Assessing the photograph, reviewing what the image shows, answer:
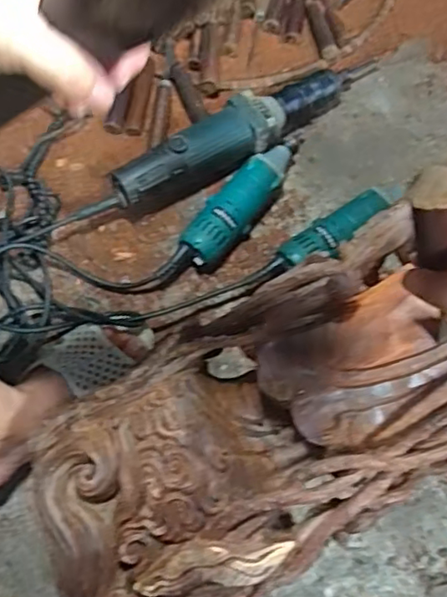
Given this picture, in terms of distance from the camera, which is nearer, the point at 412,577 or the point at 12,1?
the point at 12,1

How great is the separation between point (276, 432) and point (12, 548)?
1.057 ft

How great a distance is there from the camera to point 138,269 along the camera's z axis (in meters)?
0.70

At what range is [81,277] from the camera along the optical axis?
69.5 centimetres

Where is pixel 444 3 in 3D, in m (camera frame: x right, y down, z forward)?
(0.321, -0.433, 0.873)

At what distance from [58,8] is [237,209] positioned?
43.9cm

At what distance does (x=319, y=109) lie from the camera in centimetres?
77.5

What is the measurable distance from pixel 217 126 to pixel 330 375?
0.37 meters

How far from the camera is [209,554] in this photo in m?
0.42

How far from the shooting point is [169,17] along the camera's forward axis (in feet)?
0.78

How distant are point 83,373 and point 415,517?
0.37 metres

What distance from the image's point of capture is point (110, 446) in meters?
0.45

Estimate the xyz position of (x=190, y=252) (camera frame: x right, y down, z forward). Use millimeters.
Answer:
(-40, -54, 678)

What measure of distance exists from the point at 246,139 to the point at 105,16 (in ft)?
1.56

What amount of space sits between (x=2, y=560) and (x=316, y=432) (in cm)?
37.0

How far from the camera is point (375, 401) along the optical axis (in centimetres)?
44.3

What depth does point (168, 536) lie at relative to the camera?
16.55 inches

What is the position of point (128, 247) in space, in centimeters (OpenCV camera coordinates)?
(-11.9, -6.3, 71.4)

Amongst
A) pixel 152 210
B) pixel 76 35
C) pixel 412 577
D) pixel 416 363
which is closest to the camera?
pixel 76 35

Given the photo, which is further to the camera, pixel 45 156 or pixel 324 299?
pixel 45 156

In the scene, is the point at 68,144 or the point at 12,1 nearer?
the point at 12,1

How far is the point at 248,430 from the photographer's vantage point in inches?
18.21

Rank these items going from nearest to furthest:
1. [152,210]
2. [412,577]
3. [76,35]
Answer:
[76,35], [412,577], [152,210]
